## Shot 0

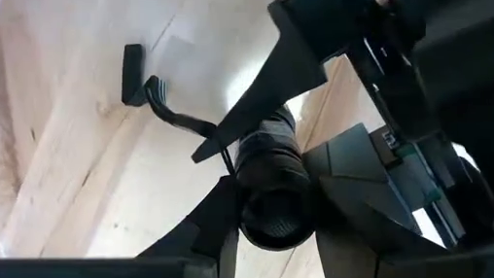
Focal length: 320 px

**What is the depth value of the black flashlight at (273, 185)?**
It's roughly 9 centimetres from the lens.

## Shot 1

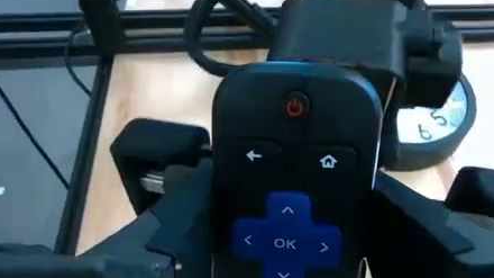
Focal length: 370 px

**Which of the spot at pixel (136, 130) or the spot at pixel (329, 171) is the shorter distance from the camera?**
That's the spot at pixel (329, 171).

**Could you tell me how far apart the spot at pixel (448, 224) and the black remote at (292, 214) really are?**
Roughly 3 centimetres.

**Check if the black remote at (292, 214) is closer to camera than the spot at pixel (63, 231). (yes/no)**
yes

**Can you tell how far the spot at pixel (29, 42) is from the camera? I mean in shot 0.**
Estimated at 19 centimetres.

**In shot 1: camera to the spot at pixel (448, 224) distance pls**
I'd say 7 centimetres.

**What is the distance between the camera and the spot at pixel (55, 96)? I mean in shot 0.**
Roughly 20 centimetres.

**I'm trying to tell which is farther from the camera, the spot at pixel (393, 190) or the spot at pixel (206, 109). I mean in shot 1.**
The spot at pixel (206, 109) is further.

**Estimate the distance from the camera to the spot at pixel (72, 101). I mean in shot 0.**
20 centimetres, roughly.

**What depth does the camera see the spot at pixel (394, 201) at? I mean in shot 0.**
Its depth is about 13 centimetres.

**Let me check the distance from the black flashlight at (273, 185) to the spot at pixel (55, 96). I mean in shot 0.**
The distance is about 17 centimetres.

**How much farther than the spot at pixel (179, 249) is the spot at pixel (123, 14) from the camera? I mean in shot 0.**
By about 14 centimetres.

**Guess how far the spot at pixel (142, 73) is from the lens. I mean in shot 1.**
The camera is 50 centimetres from the spot at pixel (142, 73).

